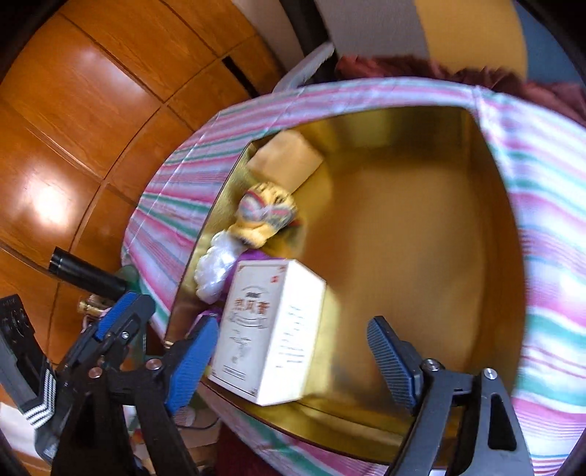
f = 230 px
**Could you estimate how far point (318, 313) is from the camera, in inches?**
6.8 in

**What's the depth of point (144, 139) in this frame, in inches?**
24.8 in

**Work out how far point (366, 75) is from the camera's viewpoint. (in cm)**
32.3 cm

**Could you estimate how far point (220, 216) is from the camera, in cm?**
24.5 cm

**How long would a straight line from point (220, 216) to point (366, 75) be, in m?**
0.399 m

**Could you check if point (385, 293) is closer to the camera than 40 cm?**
Yes

